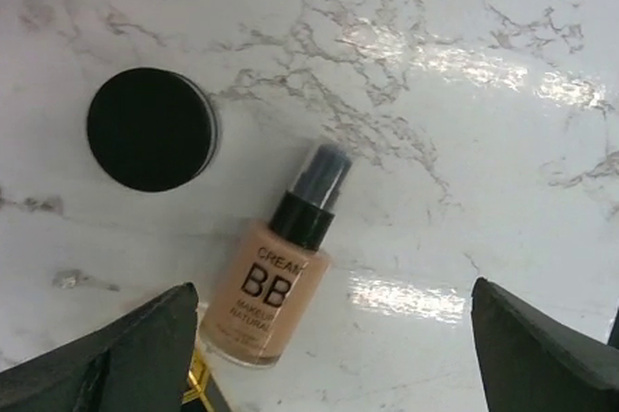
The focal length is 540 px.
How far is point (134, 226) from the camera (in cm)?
23.3
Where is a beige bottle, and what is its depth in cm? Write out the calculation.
Position in the image: (269, 286)
Endpoints: (231, 357), (340, 148)
Apparent span = √((340 − 231)² + (357 − 148)²) = 236 px
Actual span ≈ 9.6 cm
Distance from the camera = focal length × actual span / apparent span = 540 × 9.6 / 236 = 22.0 cm
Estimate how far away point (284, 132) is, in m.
0.231
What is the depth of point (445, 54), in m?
0.230
